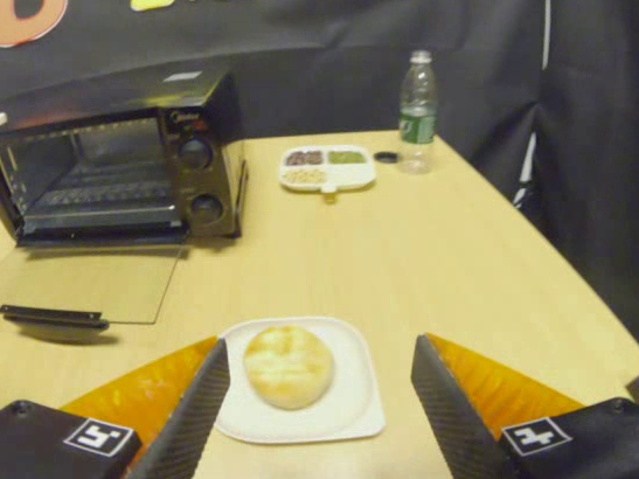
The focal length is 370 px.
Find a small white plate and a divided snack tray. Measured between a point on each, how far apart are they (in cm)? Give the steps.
Small white plate: pixel (362, 390), depth: about 26.6 cm
Divided snack tray: pixel (327, 167), depth: about 59.5 cm
Offset in the image plane: about 23.5 cm
Depth offset = 59.5 - 26.6 = 32.9 cm
Distance = sqrt(offset in the image plane^2 + depth offset^2) = sqrt(23.5^2 + 32.9^2) = 40.4 cm
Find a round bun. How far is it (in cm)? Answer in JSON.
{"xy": [289, 365], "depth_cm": 25.6}
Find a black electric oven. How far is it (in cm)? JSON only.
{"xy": [118, 157], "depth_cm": 59.3}
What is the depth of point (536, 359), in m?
0.269
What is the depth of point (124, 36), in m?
0.775
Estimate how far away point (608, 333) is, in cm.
27.2
